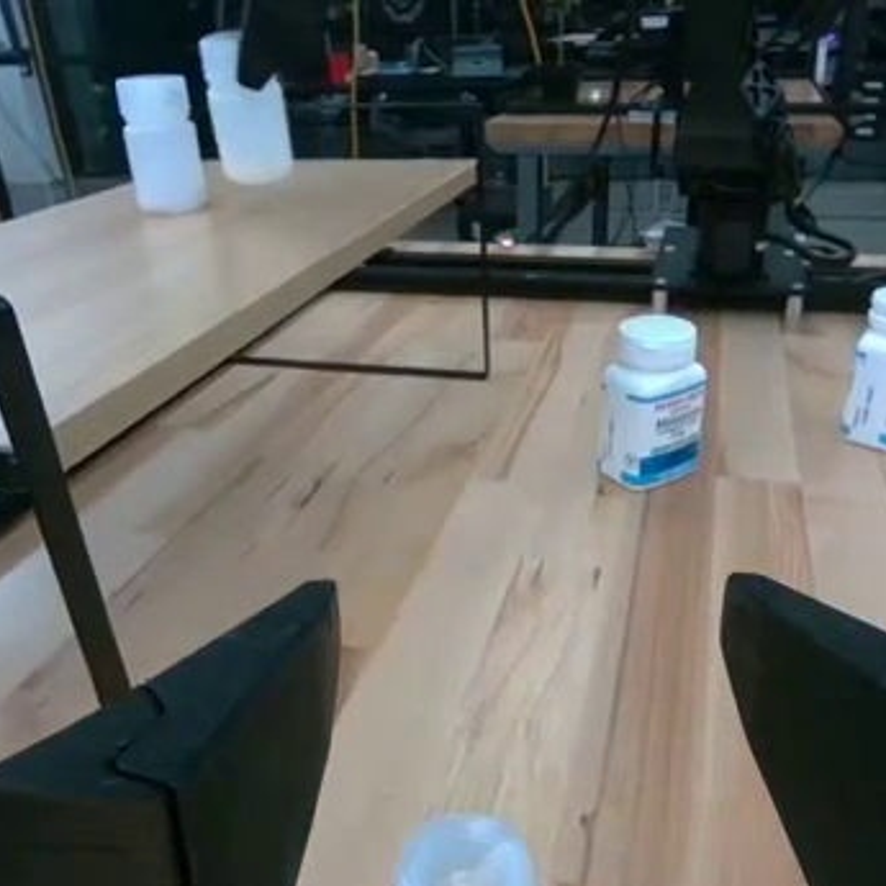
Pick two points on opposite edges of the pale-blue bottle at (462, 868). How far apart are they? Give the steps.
Real span ≈ 3.1 cm
Edges: (399, 868), (535, 868)
Span in the image = 535 - 399 = 136 px
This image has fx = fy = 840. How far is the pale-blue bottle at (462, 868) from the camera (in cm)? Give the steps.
Distance = focal length · real span / span in the image = 840 · 3.1 / 136 = 19.1 cm
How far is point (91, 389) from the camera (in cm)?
21.6
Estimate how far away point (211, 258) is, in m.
0.331
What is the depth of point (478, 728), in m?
0.303
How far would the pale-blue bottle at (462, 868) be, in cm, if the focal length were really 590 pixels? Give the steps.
Distance = focal length · real span / span in the image = 590 · 3.1 / 136 = 13.4 cm
